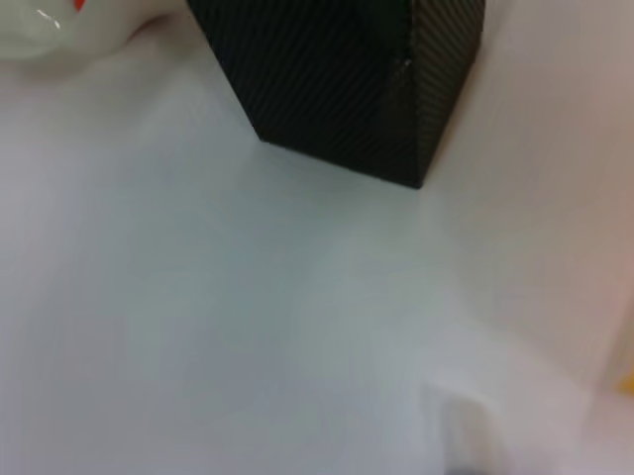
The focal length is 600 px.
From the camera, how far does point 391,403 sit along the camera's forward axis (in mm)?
200

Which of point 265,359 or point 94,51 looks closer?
point 265,359

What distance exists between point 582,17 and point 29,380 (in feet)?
0.837

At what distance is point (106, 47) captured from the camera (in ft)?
0.874

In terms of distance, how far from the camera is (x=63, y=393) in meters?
0.223

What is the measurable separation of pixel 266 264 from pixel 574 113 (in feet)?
0.420

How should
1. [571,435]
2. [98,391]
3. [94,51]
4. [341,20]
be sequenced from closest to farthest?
1. [341,20]
2. [571,435]
3. [98,391]
4. [94,51]

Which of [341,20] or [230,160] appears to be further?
[230,160]

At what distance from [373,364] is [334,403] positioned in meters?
0.019

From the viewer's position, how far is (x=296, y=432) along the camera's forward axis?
0.664 ft

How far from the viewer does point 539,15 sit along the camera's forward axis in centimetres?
24.3

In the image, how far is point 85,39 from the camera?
9.37 inches

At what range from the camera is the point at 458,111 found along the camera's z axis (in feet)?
0.769

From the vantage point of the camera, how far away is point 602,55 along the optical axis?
0.231 metres

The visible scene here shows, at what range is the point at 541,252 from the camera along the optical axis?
0.687ft

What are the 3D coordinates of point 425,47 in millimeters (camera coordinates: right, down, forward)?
(28, -52, 165)

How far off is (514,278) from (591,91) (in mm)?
80

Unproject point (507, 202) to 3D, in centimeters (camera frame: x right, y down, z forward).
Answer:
(6.7, -1.3, 21.8)

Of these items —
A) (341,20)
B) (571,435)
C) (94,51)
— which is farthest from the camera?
(94,51)

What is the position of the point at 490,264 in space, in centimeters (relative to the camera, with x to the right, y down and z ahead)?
(5.9, 0.9, 21.1)

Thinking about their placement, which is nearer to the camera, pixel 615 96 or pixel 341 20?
pixel 341 20

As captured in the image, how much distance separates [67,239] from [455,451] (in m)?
0.170

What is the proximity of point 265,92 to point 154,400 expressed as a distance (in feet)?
0.380
